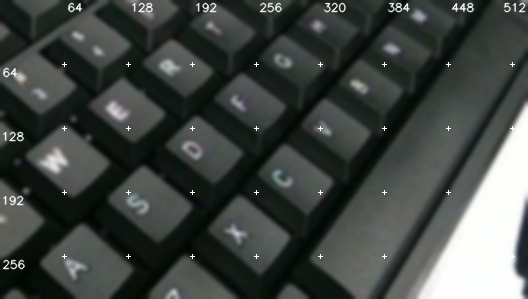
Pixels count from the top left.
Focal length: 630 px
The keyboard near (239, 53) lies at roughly 16cm from the camera.
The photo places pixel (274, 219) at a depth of 14cm.
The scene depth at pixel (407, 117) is 17cm.
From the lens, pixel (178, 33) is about 16cm away.
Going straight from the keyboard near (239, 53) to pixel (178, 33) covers 2cm.
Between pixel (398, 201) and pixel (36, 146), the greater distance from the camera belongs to pixel (398, 201).
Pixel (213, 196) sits 14cm from the camera.
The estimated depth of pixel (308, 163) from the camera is 15cm.
